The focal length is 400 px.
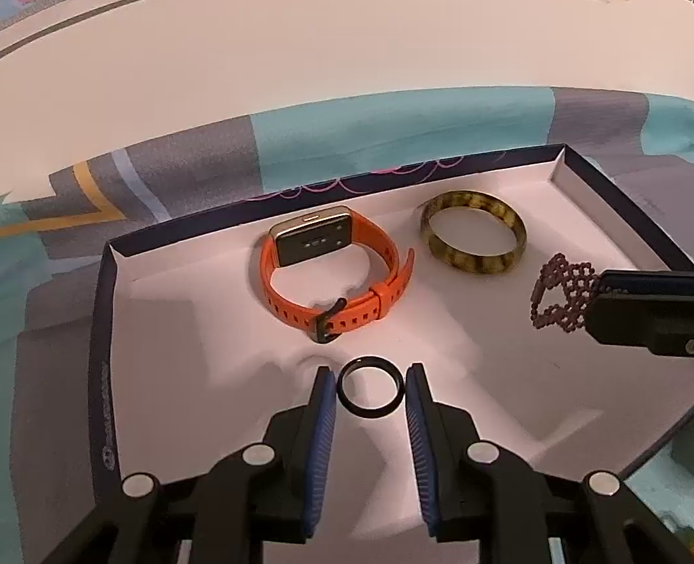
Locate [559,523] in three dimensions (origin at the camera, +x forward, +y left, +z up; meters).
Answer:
(0.061, -0.042, -0.049)

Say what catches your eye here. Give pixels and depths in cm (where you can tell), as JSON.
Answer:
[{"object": "black ring", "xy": [371, 394]}, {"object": "white tray", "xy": [181, 377], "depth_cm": 16.3}]

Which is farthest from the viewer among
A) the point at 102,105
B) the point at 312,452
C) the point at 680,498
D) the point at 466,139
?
the point at 466,139

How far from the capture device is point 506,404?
154 mm

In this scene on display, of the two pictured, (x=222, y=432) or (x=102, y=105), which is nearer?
(x=222, y=432)

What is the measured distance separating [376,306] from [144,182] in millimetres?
169

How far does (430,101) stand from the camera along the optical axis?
0.266 meters

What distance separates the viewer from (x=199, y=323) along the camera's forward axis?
0.595 feet

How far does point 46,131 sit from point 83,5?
8.5 cm

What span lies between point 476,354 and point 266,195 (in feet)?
0.423

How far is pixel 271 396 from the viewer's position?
0.158 m

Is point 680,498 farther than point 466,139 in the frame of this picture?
No

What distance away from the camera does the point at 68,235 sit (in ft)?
0.749

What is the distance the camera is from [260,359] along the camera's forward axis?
169 mm

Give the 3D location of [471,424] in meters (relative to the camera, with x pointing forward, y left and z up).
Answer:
(0.090, -0.030, -0.035)

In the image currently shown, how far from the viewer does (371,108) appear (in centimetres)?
25.7

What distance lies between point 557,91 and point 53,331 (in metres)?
0.417

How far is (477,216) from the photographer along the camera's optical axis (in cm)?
23.2
